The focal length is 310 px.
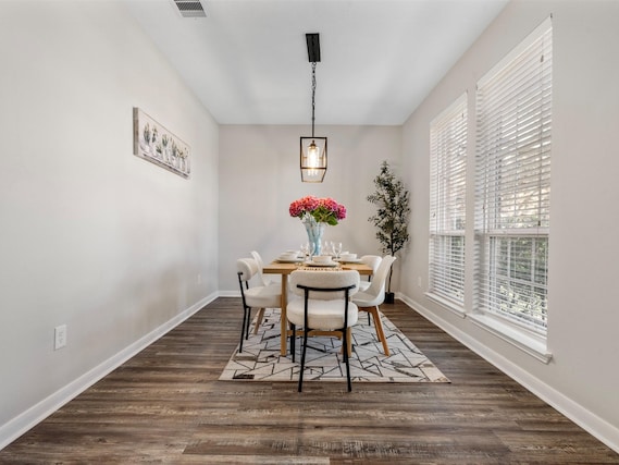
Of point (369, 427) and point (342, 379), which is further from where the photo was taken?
point (342, 379)

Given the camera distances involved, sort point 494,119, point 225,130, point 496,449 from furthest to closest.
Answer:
point 225,130
point 494,119
point 496,449

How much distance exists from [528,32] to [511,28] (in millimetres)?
233

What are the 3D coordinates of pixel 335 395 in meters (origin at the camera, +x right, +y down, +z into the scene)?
(0.17, 1.07, 2.02)

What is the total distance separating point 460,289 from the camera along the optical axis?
3.28 meters

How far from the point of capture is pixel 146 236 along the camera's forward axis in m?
2.85

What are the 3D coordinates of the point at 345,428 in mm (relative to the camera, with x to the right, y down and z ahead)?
(195, 1067, 1684)

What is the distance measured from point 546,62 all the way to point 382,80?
5.88 ft

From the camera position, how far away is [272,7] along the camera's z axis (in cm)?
240

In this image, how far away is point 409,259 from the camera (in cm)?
475

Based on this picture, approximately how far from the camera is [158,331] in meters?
3.07

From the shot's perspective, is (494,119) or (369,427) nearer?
(369,427)

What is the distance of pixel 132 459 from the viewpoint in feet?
4.74

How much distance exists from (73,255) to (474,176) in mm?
3235

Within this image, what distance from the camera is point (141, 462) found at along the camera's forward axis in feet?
4.67

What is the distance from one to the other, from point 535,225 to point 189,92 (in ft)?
12.9

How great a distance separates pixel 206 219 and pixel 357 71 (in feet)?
9.42

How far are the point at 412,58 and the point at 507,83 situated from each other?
102cm

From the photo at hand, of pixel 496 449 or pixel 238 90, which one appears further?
pixel 238 90

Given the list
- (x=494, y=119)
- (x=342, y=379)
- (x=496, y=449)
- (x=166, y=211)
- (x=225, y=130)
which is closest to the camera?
(x=496, y=449)

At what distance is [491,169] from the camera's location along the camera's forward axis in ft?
8.74

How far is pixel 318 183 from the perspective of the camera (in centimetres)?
514

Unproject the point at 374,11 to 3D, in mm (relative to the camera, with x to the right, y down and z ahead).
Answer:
(516, -1749, 2448)
